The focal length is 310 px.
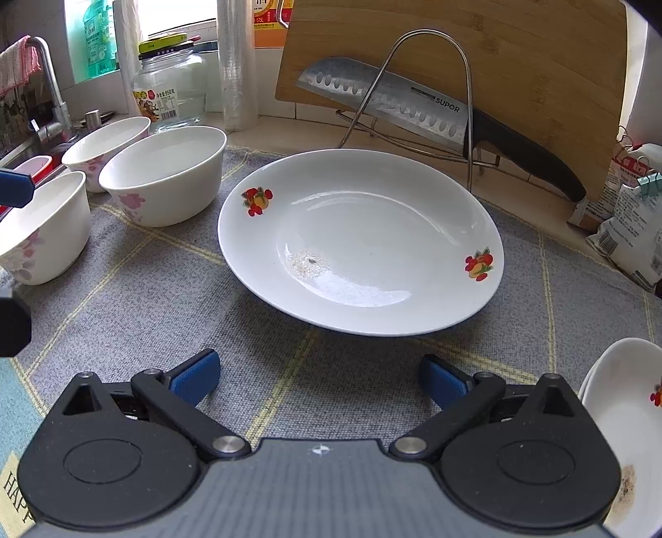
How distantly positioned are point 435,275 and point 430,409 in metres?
0.084

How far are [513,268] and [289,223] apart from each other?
0.553ft

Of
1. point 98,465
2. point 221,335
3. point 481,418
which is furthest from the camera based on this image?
point 221,335

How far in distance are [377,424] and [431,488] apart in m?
0.093

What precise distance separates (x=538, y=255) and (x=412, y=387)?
0.552ft

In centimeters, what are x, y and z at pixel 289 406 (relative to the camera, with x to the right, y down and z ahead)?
(-1.6, 5.6, 13.4)

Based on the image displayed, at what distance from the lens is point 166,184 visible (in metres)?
0.172

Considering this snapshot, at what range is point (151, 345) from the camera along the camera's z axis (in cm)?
15.0

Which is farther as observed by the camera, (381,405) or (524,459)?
(381,405)

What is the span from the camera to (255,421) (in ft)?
0.421

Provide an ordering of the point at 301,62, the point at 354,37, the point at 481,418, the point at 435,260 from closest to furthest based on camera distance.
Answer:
the point at 481,418, the point at 435,260, the point at 354,37, the point at 301,62

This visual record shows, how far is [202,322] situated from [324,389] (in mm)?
76

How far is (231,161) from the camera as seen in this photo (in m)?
0.280

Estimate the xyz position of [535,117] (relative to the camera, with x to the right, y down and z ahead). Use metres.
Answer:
(0.187, -0.147, 0.194)

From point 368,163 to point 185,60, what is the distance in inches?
12.03

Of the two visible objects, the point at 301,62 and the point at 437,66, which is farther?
the point at 301,62

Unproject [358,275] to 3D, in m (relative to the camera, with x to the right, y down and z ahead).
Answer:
(0.021, -0.005, 0.182)

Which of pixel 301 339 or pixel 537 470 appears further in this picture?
pixel 301 339

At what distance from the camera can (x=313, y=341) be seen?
158mm

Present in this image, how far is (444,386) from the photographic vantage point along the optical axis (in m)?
0.104

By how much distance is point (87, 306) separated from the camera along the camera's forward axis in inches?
6.39

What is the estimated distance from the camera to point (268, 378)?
143 mm

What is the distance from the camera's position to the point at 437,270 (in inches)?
7.30
